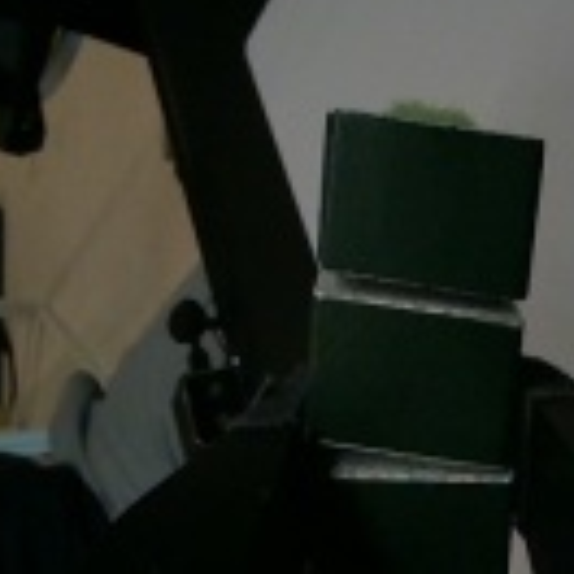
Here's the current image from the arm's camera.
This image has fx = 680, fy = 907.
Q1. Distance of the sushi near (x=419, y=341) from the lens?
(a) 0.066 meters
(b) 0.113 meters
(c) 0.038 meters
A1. (b)

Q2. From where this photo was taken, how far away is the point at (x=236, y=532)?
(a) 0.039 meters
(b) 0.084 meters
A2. (b)

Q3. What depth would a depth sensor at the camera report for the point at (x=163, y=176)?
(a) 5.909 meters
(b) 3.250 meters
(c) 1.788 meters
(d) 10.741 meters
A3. (c)

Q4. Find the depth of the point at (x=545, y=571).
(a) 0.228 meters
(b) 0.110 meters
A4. (b)

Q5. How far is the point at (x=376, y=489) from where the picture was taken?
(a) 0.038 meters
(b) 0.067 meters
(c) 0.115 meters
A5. (c)

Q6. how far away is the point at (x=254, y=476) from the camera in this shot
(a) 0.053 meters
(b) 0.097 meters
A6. (b)

